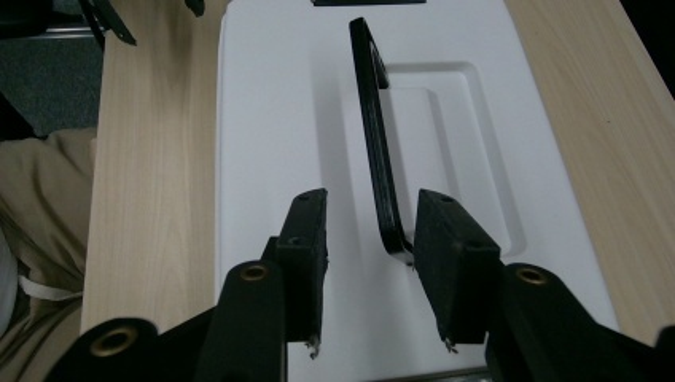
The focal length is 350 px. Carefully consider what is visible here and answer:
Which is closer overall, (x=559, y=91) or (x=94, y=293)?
(x=94, y=293)

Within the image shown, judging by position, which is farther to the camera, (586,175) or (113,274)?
(586,175)

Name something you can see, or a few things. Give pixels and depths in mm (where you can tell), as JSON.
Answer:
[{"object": "handle", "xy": [370, 136]}, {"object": "lid", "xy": [279, 120], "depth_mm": 183}]

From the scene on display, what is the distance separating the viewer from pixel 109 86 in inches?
13.44

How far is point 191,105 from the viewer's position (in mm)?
339

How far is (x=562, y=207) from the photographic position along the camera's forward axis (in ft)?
0.560

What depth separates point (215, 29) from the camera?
0.370m

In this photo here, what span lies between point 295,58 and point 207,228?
0.571 feet

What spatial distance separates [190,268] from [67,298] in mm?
210

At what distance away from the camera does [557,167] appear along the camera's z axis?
7.04 inches

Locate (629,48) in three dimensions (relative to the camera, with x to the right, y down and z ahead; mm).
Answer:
(340, -167, 398)

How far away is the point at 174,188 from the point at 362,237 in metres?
0.220

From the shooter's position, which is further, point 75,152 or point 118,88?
point 75,152

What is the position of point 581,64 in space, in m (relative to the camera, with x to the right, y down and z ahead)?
(0.277, -0.144, 0.386)

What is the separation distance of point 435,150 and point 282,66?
0.098 meters

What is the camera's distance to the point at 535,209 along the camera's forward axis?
0.170 meters

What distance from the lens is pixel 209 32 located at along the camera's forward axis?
0.369m

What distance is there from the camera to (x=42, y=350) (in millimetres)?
351
